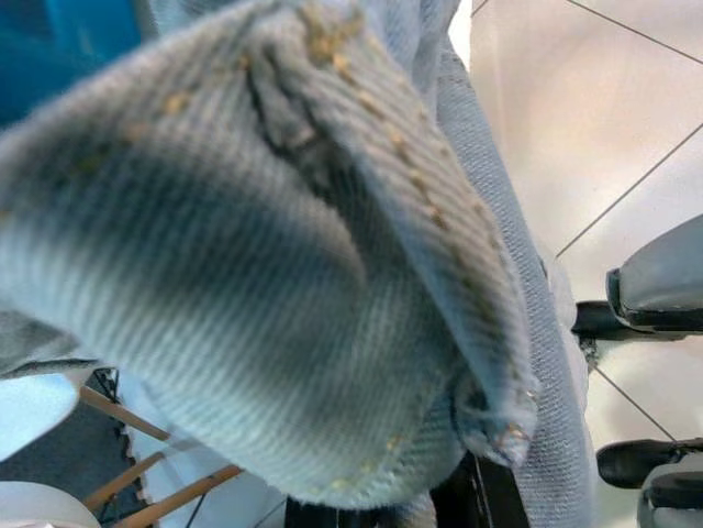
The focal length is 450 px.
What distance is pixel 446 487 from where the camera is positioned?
0.066 meters

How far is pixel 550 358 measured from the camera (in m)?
0.100

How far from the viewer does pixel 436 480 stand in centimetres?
6.3

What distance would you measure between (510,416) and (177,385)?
44 millimetres

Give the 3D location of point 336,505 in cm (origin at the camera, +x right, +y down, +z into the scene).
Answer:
(-0.2, 3.3, 6.1)

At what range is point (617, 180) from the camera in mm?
714

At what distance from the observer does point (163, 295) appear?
0.052 meters

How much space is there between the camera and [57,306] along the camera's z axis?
2.05 inches

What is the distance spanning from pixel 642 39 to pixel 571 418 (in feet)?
3.095

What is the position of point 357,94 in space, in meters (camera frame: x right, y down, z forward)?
(0.000, -0.019, 0.050)

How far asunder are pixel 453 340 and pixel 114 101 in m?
0.051

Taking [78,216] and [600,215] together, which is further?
[600,215]

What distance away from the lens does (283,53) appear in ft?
0.159

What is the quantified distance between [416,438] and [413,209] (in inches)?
1.25

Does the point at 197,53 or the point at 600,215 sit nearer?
the point at 197,53

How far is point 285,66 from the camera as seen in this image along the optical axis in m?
0.049

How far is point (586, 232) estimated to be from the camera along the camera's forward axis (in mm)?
730

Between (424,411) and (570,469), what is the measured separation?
6.5 centimetres

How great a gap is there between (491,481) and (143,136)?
2.65 inches

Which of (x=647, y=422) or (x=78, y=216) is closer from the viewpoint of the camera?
(x=78, y=216)

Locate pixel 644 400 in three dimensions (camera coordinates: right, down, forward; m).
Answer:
(0.435, 0.205, 0.655)
